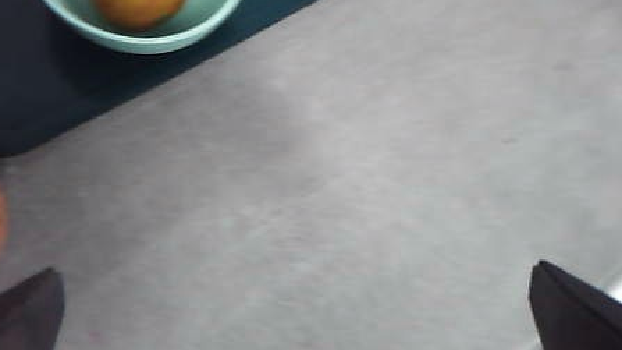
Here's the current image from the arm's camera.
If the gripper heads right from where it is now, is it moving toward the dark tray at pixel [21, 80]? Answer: no
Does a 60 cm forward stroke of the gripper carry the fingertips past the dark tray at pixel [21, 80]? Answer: yes
